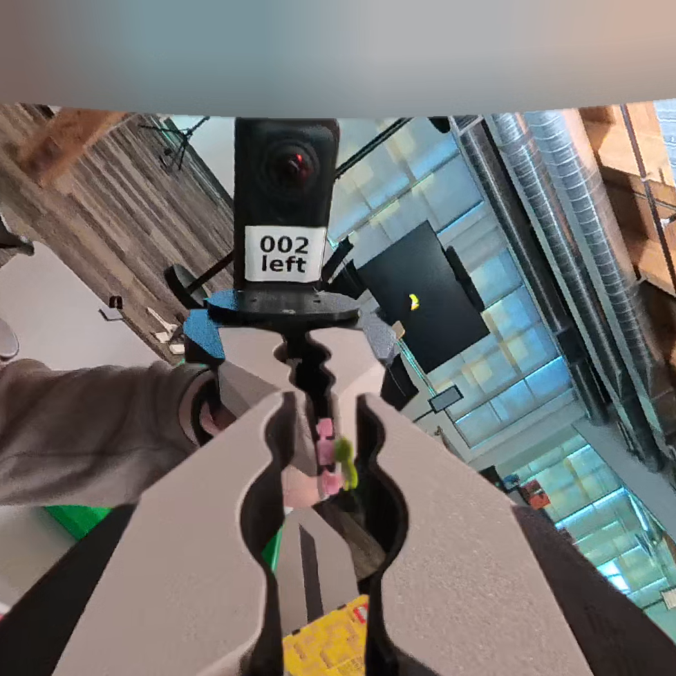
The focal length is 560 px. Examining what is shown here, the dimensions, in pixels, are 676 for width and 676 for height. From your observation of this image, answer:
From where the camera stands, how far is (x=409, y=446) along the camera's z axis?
10.8 cm

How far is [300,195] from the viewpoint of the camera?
0.888 feet

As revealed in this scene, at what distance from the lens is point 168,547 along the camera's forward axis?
81 millimetres

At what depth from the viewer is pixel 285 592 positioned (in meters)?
0.725

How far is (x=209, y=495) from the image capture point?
9.4cm

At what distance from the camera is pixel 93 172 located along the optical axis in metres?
3.687

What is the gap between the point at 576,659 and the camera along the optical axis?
0.208 feet

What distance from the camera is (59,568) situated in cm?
7.7

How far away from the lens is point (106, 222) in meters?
3.337
